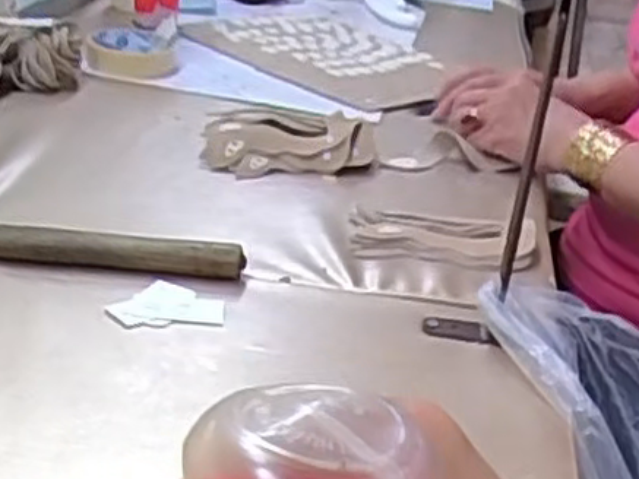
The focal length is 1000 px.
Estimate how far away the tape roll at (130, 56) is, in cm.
98.9
